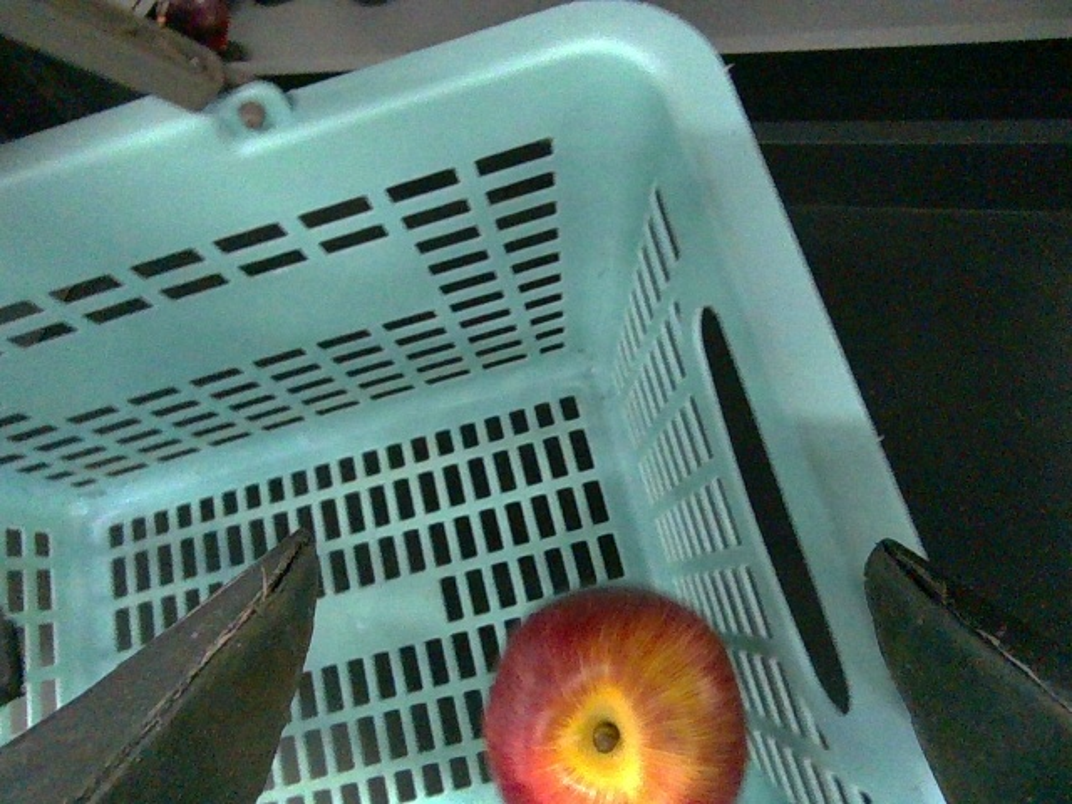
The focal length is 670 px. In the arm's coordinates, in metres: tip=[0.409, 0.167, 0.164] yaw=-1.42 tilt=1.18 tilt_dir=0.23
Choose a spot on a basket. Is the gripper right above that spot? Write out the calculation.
Basket: pixel (478, 319)
Where the gripper would land: (619, 674)
Gap right in the image ≈ -0.058 m
Gap up in the image ≈ 0.175 m
Image right, in the arm's axes = (cos(yaw), sin(yaw)) = (cos(-1.42), sin(-1.42)) = (0.150, -0.989)
Image up, in the arm's axes = (-sin(yaw), cos(yaw)) = (0.989, 0.150)
Move = gap right × image right + gap up × image up = -0.058 × (0.150, -0.989) + 0.175 × (0.989, 0.150) = (0.164, 0.084) m
Target = tip + move = (0.409, 0.167) + (0.164, 0.084) = (0.573, 0.251) m
Length of the move = √(0.164² + 0.084²) = 0.184 m
Lined up (within 0.02 m)? 0.184 ≥ 0.02, so no
